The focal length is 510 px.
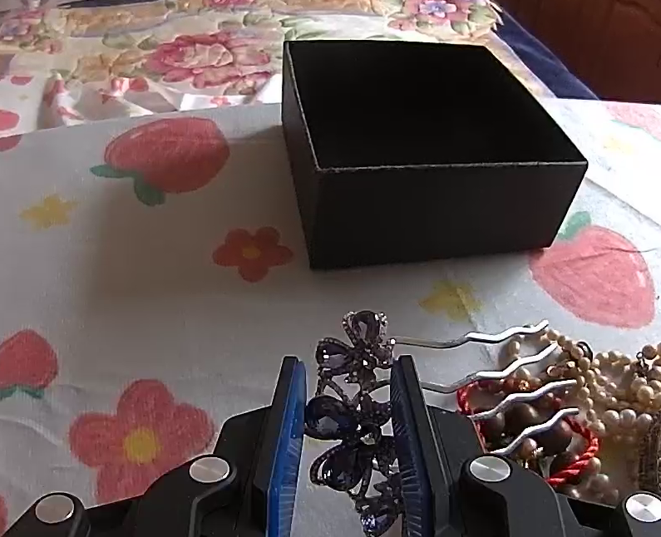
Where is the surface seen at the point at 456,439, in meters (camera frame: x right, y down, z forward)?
(0.023, 0.032, 0.088)

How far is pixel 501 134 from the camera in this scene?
0.904 feet

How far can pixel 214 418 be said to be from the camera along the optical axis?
0.18 meters

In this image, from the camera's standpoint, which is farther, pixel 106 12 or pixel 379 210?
pixel 106 12

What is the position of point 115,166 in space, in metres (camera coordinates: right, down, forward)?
(-0.126, -0.058, 0.276)

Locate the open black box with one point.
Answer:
(426, 154)

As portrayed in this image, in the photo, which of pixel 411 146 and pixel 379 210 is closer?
pixel 379 210

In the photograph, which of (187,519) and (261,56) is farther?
(261,56)

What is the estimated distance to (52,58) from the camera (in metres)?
0.94

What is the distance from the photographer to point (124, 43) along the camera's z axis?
1.03m

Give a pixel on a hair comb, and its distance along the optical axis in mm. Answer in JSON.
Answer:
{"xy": [355, 420], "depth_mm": 120}

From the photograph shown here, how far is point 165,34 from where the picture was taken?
3.519 feet

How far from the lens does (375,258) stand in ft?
0.76

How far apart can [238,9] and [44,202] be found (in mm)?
1107

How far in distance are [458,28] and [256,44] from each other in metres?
0.53

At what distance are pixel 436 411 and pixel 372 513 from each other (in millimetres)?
40

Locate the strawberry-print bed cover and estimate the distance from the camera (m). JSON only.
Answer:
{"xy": [85, 278], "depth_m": 0.219}

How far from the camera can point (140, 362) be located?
193 mm

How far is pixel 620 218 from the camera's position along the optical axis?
276mm

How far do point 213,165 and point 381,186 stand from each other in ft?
0.40
